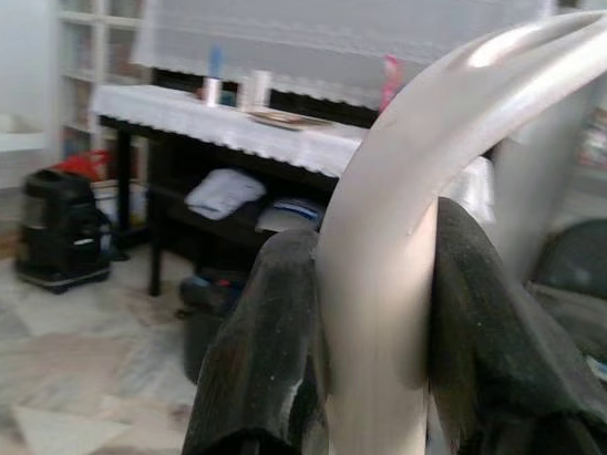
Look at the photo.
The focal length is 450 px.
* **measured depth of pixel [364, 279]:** 7.1cm
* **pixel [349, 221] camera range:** 7.0cm
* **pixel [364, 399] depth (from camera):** 8.0cm
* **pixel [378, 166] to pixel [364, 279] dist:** 1.8cm
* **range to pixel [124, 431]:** 102.1cm
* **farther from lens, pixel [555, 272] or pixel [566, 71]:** pixel [555, 272]
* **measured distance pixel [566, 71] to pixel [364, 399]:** 6.2cm
